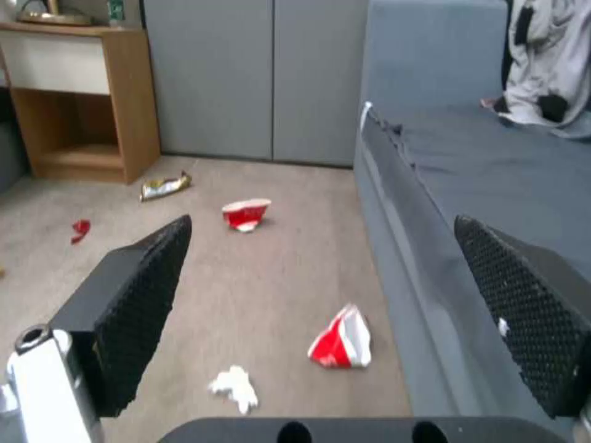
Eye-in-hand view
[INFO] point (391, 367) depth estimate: 62.1 cm
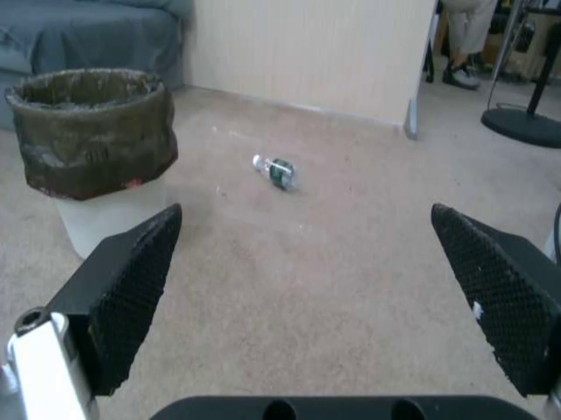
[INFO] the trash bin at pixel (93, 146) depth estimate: 47.2 cm
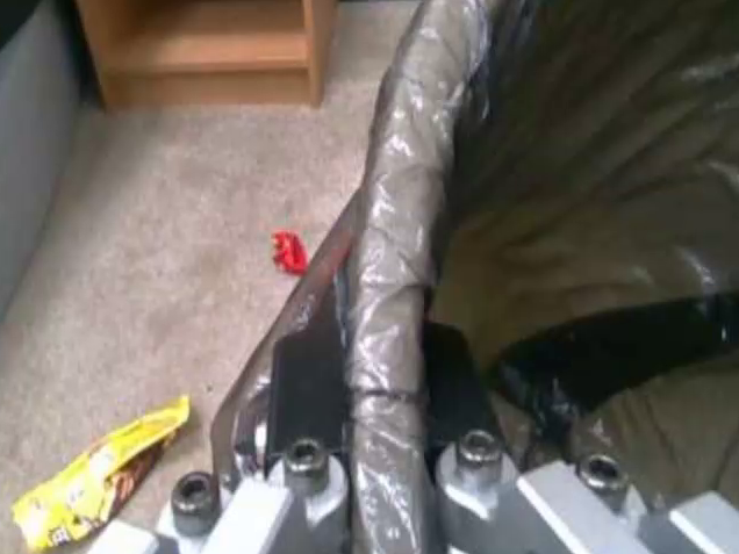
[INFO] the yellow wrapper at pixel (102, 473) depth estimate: 56.4 cm
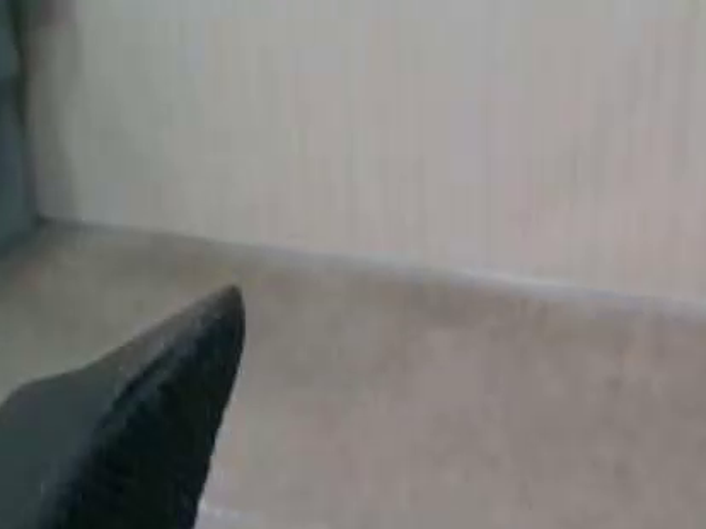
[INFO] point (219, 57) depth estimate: 116.0 cm
